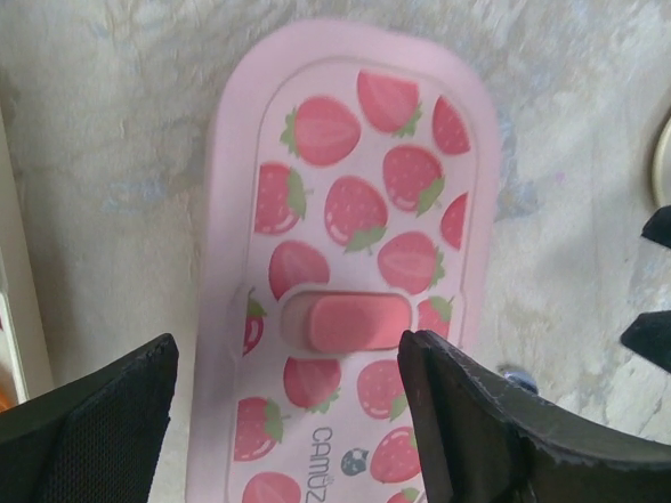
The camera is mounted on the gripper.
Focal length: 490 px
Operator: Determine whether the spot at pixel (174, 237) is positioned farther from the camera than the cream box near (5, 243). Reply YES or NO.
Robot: YES
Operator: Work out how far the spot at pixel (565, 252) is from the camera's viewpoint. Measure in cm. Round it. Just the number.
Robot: 26
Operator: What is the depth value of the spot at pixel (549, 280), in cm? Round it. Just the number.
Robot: 26
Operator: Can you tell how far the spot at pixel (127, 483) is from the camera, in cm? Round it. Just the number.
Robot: 11
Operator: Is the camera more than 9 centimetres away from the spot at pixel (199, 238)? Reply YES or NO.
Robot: YES
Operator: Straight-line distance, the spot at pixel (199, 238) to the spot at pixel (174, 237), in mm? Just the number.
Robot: 10
